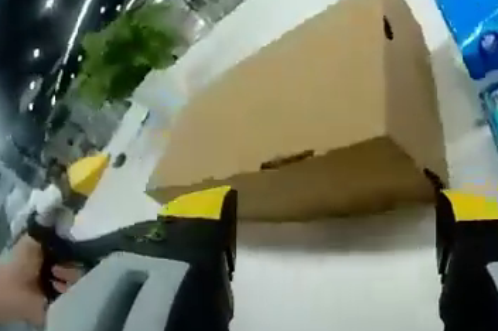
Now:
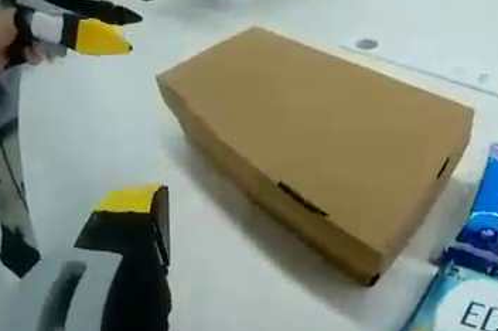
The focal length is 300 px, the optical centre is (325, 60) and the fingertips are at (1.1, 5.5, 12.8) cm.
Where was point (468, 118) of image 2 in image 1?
out of view
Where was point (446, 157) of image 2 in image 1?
[383, 19]
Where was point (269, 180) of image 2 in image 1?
[256, 173]
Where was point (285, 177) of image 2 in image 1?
[264, 158]
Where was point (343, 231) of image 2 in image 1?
[337, 150]
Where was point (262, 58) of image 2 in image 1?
[209, 104]
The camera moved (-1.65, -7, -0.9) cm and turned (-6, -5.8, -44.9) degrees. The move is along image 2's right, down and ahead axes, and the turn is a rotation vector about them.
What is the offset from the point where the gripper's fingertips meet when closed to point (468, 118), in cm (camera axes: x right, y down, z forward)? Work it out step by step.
In image 1: out of view, so can't triangulate
Estimated depth ~ 22.5 cm
Right of the camera ~ 11.9 cm
Down from the camera ~ 4.8 cm
From the fingertips = (right, down, depth) - fingertips = (11.9, 4.8, 22.5) - (1.1, 5.5, 12.8) = (10.8, -0.7, 9.7) cm
Would closing now pinch that exact spot? no
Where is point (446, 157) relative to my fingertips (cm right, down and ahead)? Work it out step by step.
In image 1: (383, 19)
Lens distortion: too large to triangulate
Estimated depth ~ 19.1 cm
Right of the camera ~ 8.5 cm
Down from the camera ~ 6.8 cm
From the fingertips = (right, down, depth) - fingertips = (8.5, 6.8, 19.1) - (1.1, 5.5, 12.8) = (7.4, 1.3, 6.3) cm
Would closing now pinch that exact spot? no
